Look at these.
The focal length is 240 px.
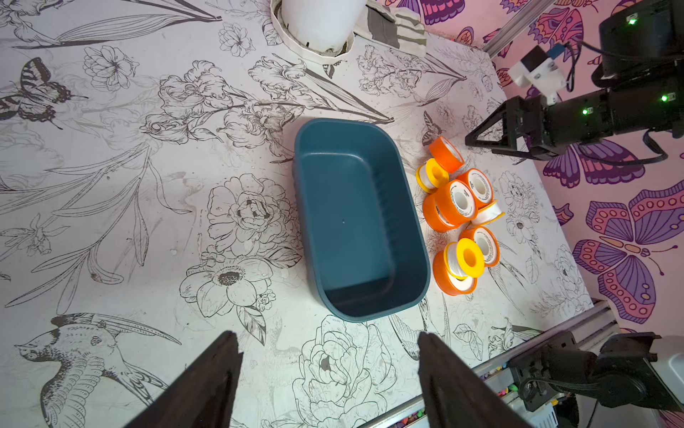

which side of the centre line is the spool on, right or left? right
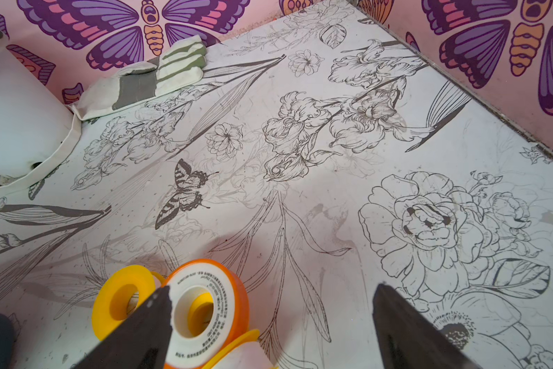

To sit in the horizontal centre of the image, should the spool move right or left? right
